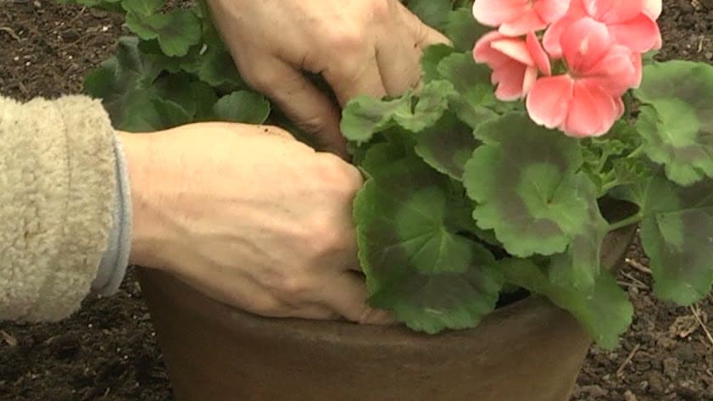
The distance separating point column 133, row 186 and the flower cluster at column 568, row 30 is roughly 19.1 cm.
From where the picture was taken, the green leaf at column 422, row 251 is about 91.6 cm away.
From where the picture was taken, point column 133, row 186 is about 88.4 cm away.
